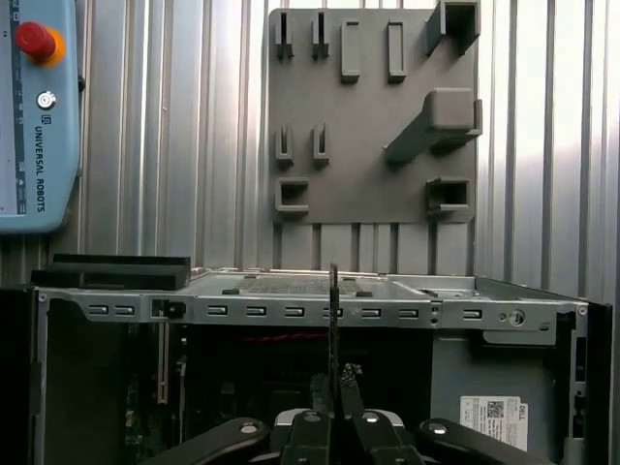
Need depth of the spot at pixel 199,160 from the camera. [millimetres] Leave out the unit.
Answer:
387
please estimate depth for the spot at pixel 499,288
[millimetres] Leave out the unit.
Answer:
333
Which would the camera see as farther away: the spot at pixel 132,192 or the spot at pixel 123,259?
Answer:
spot at pixel 132,192
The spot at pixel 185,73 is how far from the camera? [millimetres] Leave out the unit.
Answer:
388
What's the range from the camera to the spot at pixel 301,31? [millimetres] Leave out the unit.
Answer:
384
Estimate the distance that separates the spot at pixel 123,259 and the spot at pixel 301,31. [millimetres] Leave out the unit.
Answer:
282
